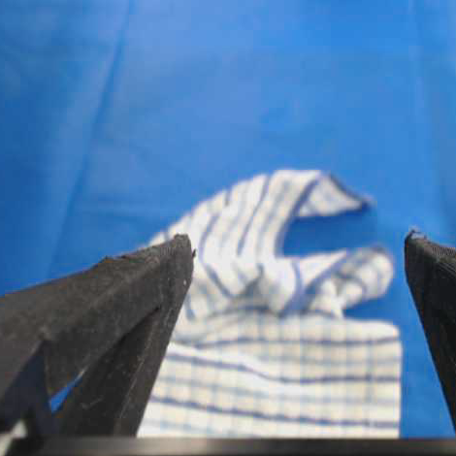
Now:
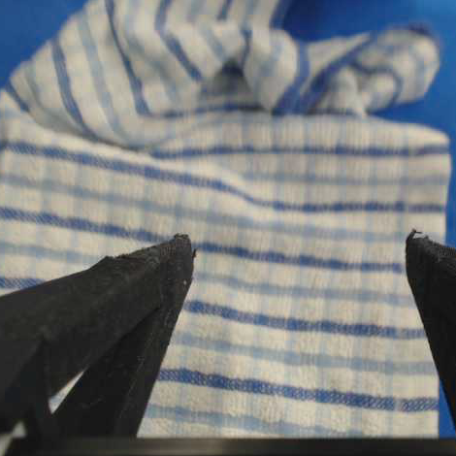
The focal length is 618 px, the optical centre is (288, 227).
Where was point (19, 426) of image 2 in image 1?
on the gripper
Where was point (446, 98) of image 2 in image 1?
[404, 306]
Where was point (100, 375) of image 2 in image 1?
on the gripper
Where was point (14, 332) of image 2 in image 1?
on the gripper
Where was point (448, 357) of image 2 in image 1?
on the gripper
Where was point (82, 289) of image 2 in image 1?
on the gripper
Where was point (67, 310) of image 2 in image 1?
on the gripper
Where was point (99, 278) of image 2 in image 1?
on the gripper
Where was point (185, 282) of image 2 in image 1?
on the gripper
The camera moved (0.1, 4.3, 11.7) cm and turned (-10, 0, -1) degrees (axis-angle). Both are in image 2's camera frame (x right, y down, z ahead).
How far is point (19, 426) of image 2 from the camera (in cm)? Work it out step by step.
In image 1: it moves with the camera, so can't triangulate
Depth by eye ~ 8.8 cm
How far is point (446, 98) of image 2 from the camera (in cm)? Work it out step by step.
In image 1: (404, 306)
Lens distortion: small
Without the rotation = (404, 306) rotated by (10, 0, 1) degrees = (403, 200)
Parallax in y = 200 - 98 = 102 px
Pixels from centre = 200 - 227 = -27 px
Depth = (focal length * move down - pixels from centre * move ahead) / parallax = (618 * 4.3 - (-27) * 11.7) / 102 = (2657.4 - (-315.9)) / 102 = 2973.3 / 102 = 29.2 cm
